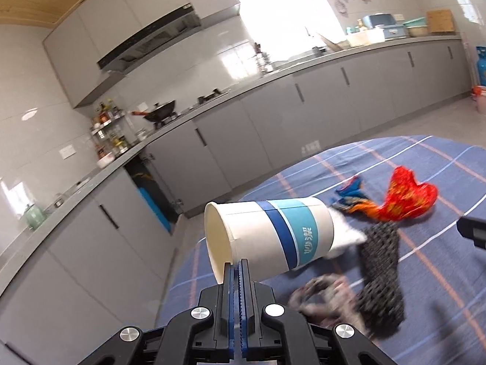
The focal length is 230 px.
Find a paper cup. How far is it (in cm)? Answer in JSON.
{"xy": [268, 238], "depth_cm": 13.3}
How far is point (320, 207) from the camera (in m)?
0.160
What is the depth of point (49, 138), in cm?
128.6
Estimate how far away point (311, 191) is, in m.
0.359
